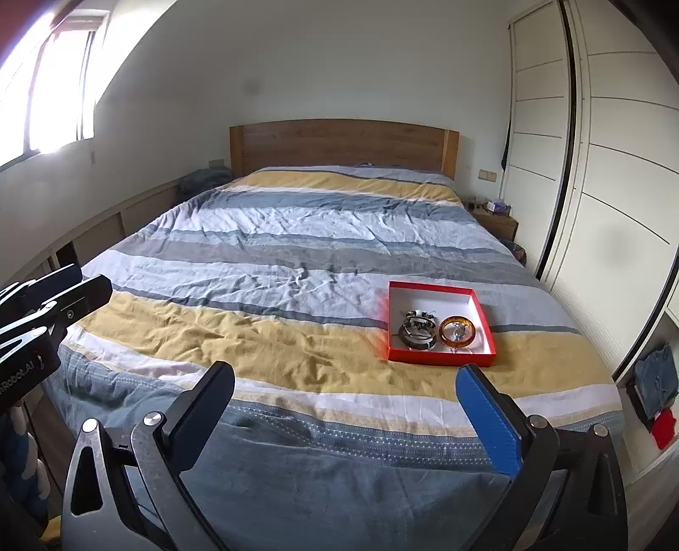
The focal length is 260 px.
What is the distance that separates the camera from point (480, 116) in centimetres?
157.7

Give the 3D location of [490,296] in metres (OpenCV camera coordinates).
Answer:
(0.374, 0.020, 0.603)

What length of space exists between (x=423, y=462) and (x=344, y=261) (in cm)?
56.2

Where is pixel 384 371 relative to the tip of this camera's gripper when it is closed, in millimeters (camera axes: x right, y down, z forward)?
(63, 101, 287)

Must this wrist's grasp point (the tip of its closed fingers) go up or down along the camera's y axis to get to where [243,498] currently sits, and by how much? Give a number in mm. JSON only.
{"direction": "down", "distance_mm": 176}

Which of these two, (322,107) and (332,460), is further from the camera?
(322,107)

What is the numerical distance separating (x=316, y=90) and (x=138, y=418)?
2.210 metres

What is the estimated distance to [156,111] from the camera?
1.255 m

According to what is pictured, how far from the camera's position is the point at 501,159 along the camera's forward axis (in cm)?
174.5

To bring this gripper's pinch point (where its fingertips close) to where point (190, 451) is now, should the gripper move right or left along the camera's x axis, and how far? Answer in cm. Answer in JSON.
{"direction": "left", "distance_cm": 5.3}

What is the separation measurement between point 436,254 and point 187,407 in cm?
83.9

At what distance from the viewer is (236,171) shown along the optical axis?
1950mm

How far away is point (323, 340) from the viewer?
47.5cm

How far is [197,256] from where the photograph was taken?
0.742 m

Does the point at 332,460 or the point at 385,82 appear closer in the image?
the point at 332,460

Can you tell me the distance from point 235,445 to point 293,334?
262mm

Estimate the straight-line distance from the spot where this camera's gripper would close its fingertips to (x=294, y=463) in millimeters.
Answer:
216

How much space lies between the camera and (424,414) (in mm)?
341

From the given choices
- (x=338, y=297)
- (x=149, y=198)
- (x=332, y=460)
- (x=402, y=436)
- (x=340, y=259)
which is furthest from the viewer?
(x=149, y=198)

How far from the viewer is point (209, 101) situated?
161.7 centimetres

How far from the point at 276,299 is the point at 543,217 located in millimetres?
1727

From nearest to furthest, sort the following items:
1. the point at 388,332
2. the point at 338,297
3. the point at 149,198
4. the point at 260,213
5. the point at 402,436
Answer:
the point at 402,436
the point at 388,332
the point at 338,297
the point at 260,213
the point at 149,198

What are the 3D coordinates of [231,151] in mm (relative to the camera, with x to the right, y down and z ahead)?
(-972, -1168, 1850)

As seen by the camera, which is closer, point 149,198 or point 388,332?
point 388,332

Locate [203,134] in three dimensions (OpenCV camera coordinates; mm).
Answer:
(-1270, -1382, 1796)

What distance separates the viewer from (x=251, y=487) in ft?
0.662

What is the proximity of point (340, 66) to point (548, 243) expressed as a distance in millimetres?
1992
